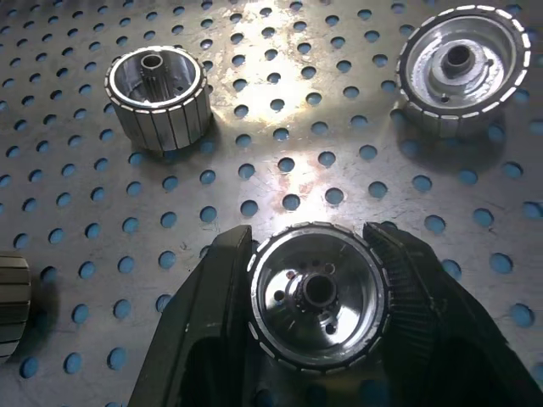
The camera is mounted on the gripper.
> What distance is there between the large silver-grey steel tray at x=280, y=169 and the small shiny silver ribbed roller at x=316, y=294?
Just about 5.8 cm.
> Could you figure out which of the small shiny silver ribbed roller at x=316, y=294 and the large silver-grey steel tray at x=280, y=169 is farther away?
I'd go with the large silver-grey steel tray.
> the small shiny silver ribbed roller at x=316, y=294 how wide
About 3.7 cm across.
